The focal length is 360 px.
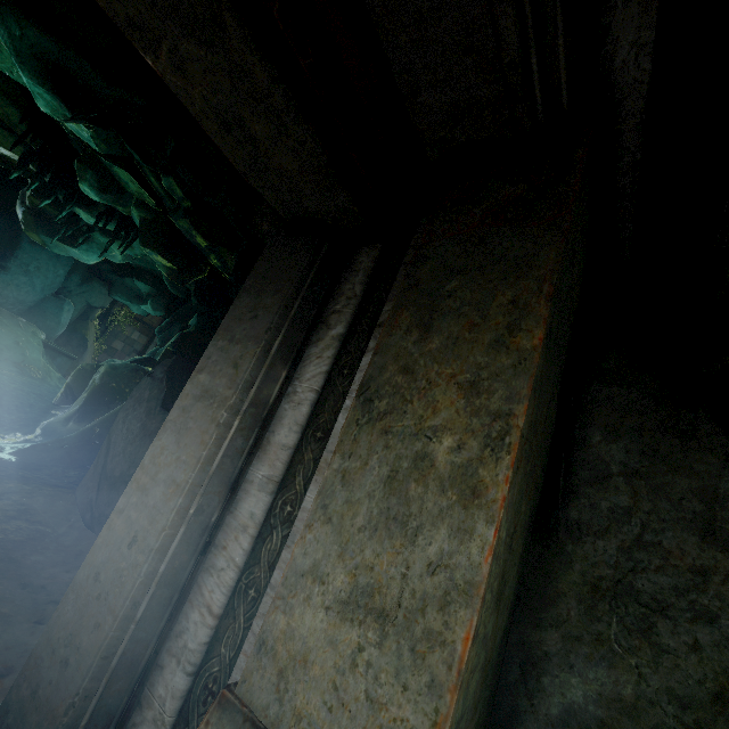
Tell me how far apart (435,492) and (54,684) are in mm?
1908

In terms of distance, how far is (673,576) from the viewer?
5.84ft

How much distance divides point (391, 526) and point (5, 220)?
28.0m

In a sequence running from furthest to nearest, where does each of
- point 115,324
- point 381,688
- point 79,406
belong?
point 115,324 > point 79,406 > point 381,688

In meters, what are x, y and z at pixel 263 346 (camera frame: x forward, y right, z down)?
(2.04, -0.56, -0.10)

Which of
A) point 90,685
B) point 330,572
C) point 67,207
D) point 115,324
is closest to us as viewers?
point 330,572

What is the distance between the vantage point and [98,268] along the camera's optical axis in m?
24.7

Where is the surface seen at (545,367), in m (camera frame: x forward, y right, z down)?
(1.26, 0.62, 0.01)

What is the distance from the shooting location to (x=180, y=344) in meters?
17.2

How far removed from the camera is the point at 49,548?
165 inches

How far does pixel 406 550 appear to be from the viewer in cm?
105

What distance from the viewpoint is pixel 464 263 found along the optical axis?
1.45m

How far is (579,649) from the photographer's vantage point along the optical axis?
1701 millimetres

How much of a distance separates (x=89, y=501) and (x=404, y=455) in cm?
597

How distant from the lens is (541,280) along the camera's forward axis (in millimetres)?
1240

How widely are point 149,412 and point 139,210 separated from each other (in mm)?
12145

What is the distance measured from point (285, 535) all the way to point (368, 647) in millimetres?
696

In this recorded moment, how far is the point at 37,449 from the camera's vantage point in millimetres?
8289

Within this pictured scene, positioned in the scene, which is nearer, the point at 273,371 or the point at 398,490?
the point at 398,490

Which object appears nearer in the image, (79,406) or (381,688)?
(381,688)

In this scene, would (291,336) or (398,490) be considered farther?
(291,336)

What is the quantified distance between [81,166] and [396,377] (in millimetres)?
16919

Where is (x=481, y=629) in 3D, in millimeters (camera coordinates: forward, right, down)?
(954, 305, 693)
